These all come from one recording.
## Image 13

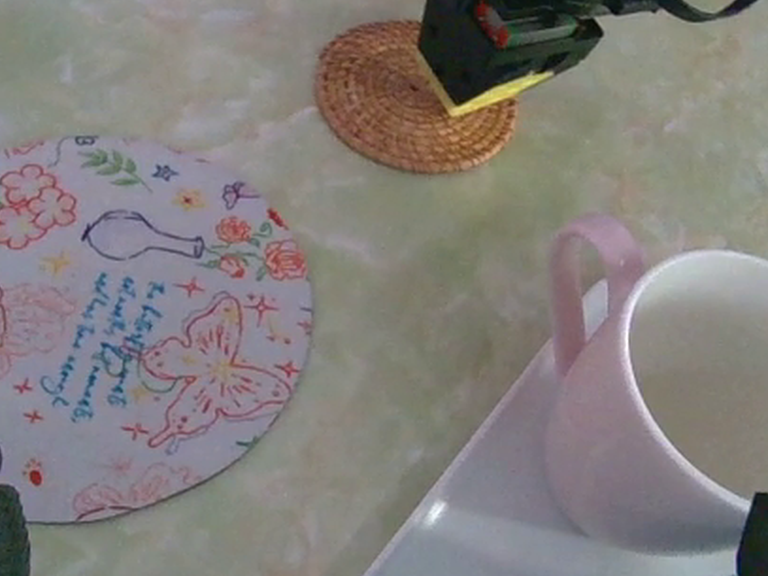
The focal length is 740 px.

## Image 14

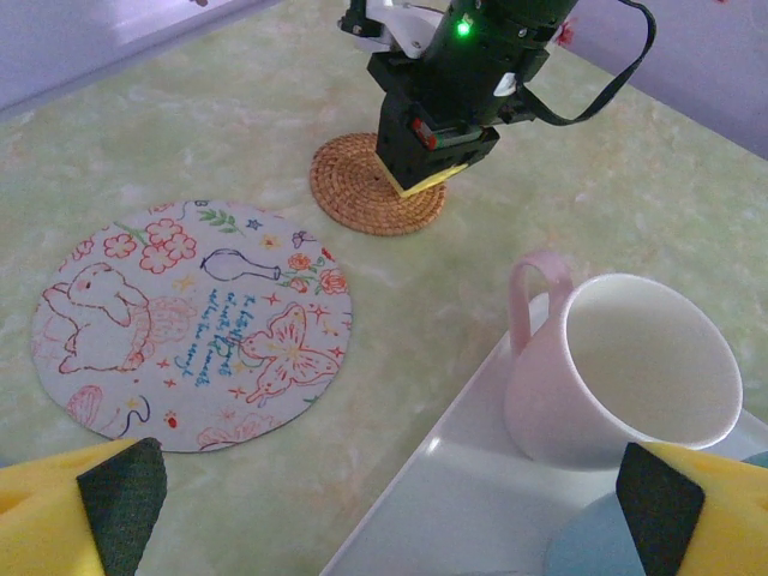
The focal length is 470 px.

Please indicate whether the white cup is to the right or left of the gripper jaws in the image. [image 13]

right

